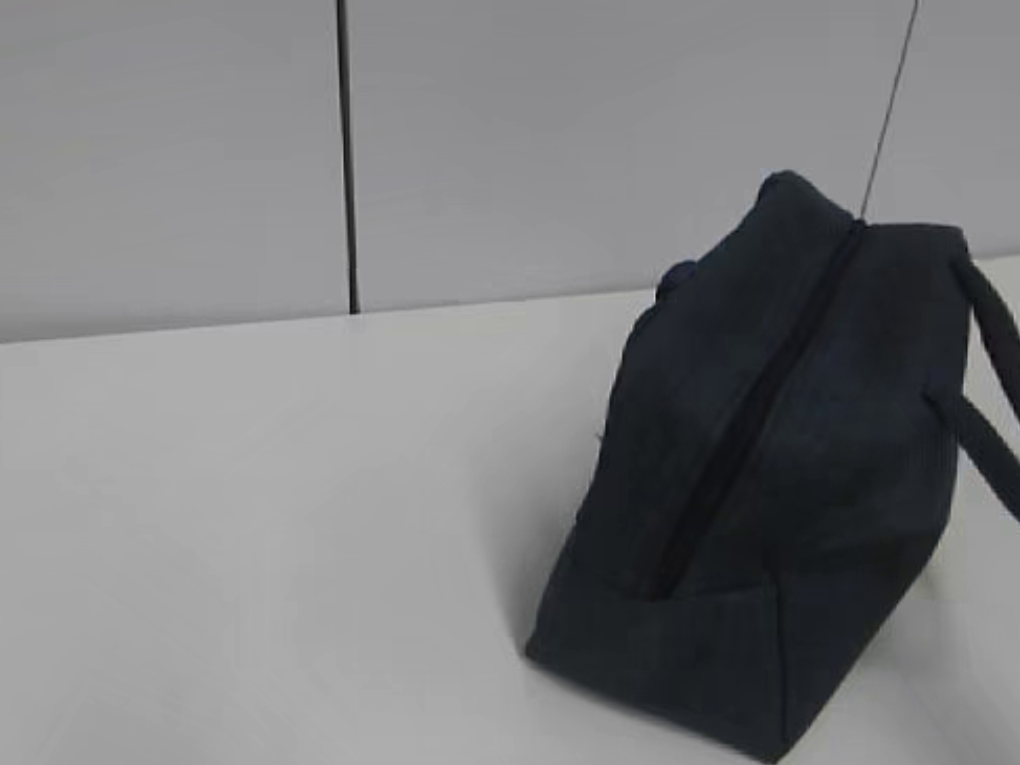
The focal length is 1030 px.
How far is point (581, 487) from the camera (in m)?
0.531
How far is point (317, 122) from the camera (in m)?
0.626
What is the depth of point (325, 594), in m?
0.481
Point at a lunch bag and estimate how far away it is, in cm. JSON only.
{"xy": [786, 495], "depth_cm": 35.4}
